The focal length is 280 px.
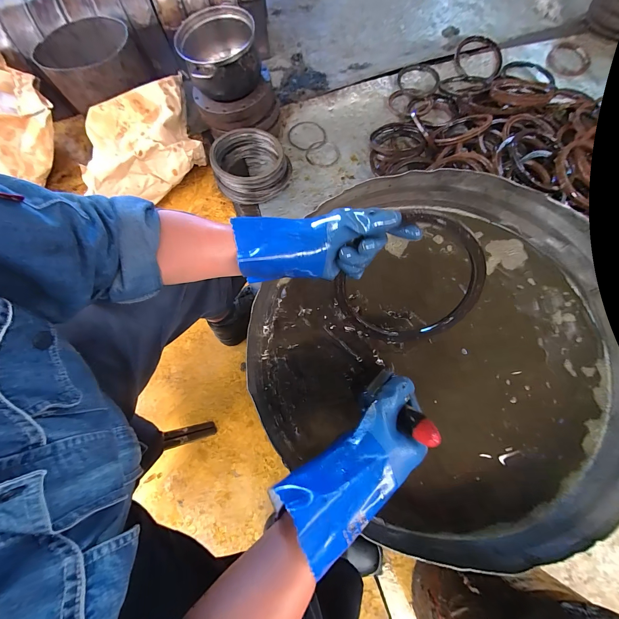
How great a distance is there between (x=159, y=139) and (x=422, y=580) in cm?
123.9

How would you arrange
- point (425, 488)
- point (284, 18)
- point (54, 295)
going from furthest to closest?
point (284, 18), point (425, 488), point (54, 295)

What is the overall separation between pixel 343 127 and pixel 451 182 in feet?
2.199

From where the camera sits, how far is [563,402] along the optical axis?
44.3 centimetres

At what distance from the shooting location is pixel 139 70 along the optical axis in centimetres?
85.3

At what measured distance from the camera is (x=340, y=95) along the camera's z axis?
39.40 inches

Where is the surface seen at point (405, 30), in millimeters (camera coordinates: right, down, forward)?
(414, -1204, 1228)

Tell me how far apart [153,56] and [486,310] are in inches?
55.46

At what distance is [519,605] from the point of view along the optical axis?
1.284ft

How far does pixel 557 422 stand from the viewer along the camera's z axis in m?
0.434

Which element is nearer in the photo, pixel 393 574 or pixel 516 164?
pixel 393 574

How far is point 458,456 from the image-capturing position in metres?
0.430

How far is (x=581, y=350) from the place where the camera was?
1.551 ft

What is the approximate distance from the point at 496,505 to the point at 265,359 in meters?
0.390

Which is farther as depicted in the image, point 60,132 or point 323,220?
point 60,132

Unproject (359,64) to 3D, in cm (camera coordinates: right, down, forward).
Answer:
(19.3, -95.1, 110.3)

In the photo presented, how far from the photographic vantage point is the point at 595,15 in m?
1.215

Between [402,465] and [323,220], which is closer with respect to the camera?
[402,465]

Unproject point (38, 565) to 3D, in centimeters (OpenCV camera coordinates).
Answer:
(-15.0, 14.2, 15.8)

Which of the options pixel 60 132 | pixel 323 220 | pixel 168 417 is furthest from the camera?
pixel 60 132

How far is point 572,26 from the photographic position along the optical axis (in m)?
1.269

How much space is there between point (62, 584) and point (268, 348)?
1.100 ft

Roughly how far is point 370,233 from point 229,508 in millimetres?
692
